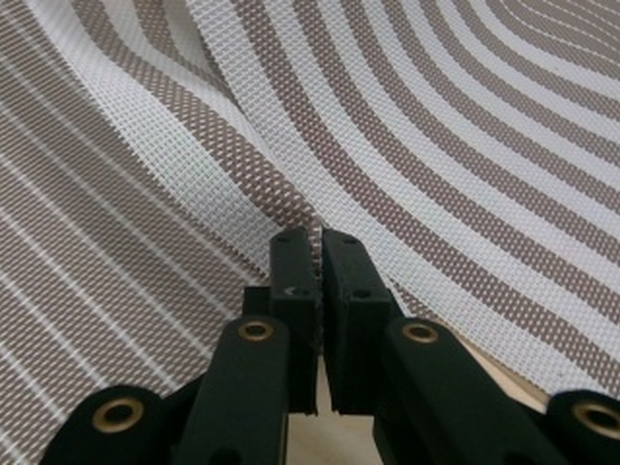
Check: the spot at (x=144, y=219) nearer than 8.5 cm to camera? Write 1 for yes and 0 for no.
0
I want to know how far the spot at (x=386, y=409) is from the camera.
about 7.5 cm
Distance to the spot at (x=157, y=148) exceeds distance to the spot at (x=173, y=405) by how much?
about 6.6 cm
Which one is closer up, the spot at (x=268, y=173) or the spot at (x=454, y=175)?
the spot at (x=268, y=173)
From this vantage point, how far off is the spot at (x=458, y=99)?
about 21.4 cm
